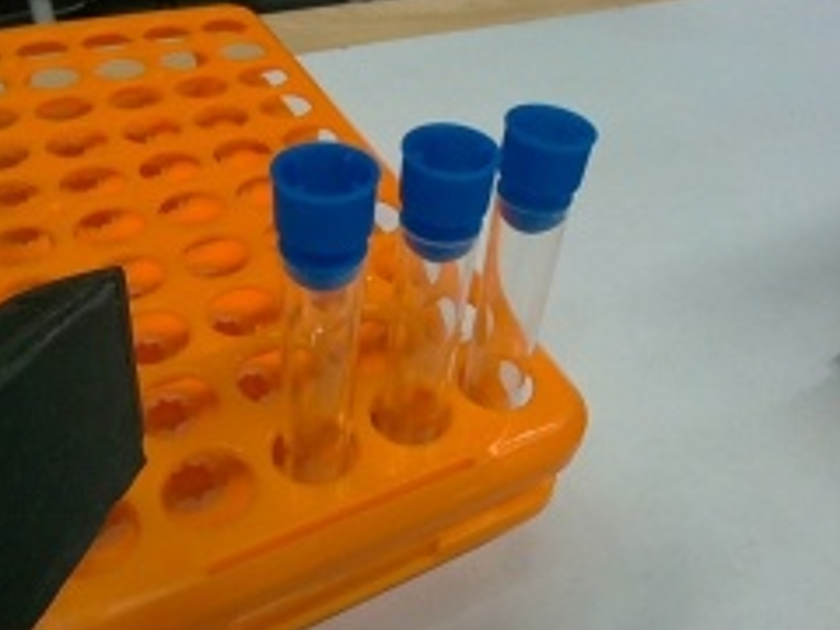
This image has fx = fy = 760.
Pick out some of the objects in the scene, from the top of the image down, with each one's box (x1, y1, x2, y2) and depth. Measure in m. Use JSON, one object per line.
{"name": "test tube with blue cap", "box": [462, 105, 598, 410], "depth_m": 0.129}
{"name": "test tube with blue cap", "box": [371, 122, 500, 444], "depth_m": 0.119}
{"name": "test tube with blue cap", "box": [270, 144, 378, 483], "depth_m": 0.119}

